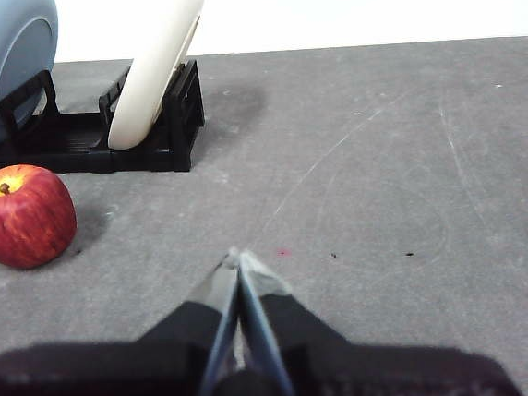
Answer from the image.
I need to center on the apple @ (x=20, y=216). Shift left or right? Left
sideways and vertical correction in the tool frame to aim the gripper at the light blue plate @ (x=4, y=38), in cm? 20.7 centimeters left, 5.8 centimeters up
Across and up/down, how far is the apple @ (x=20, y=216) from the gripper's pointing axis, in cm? 14.7 centimeters left, 5.0 centimeters down
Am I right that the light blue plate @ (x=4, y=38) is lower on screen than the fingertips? No
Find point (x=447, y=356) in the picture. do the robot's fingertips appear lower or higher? Higher
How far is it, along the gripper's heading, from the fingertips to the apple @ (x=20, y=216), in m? 0.139 meters
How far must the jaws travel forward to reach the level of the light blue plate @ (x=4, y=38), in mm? 274 millimeters
